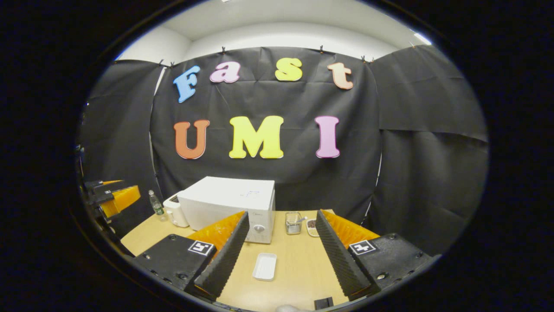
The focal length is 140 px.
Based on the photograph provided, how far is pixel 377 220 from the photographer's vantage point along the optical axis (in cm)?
82.3

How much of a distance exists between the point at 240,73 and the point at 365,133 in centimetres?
104.0

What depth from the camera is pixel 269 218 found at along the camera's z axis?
48.6 cm

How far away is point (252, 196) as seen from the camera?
1.779 feet

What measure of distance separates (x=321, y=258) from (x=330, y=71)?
1.288m

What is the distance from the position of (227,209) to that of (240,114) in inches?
27.19

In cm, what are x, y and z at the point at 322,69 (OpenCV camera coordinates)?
(33.2, -76.7, 80.2)

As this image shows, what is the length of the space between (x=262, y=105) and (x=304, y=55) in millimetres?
615

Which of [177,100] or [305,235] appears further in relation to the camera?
[177,100]

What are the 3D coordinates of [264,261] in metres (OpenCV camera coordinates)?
(-0.055, 0.443, 0.394)

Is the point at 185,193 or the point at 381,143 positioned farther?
the point at 381,143

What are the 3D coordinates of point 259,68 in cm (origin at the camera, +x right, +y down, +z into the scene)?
(-14.5, -76.4, 80.8)

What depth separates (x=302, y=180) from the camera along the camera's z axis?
915mm

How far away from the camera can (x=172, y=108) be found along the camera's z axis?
0.725 metres

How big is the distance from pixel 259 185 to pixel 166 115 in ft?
2.900

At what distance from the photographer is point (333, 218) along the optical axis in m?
0.116

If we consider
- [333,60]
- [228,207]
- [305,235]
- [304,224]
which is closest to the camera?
[228,207]

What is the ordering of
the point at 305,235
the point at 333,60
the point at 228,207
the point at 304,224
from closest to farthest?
1. the point at 228,207
2. the point at 305,235
3. the point at 304,224
4. the point at 333,60

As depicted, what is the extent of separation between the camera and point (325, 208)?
94.7 centimetres

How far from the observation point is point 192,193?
20.79 inches

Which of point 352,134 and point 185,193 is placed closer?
point 185,193

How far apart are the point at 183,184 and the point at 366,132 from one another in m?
1.409

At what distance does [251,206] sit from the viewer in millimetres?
464
